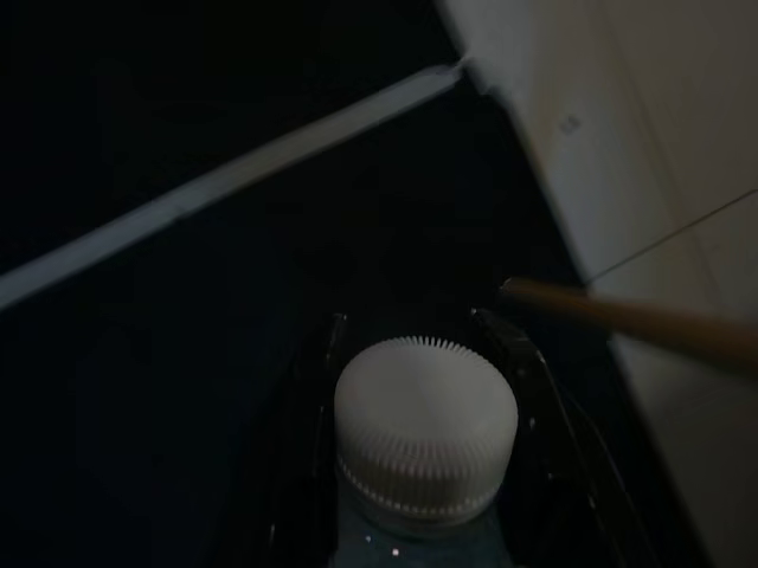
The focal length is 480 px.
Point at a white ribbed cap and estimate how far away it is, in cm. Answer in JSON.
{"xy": [428, 414], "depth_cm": 6.6}
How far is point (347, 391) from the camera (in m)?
0.072
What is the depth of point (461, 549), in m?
0.070
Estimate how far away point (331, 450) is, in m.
0.067
